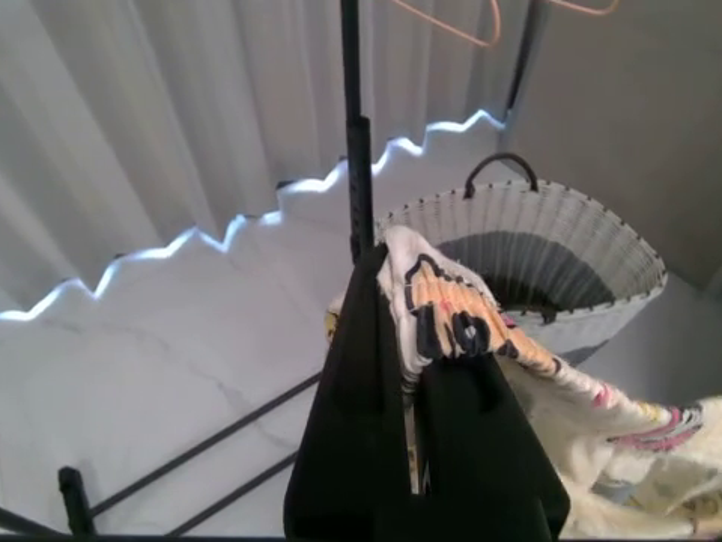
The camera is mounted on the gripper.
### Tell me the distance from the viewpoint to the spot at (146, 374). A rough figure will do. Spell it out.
One hundred twenty-eight centimetres.

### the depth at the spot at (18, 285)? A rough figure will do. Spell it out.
One hundred forty-two centimetres.

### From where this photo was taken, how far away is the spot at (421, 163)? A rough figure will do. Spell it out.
One hundred eighty-three centimetres.

